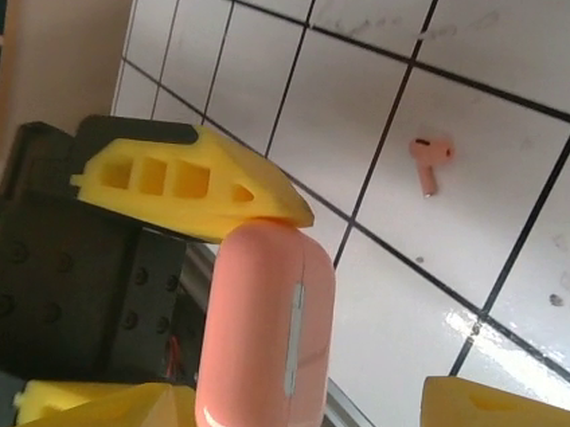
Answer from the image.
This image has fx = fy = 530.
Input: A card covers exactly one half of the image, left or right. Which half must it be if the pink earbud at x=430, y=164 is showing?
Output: Left
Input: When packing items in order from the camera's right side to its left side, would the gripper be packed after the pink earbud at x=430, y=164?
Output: Yes
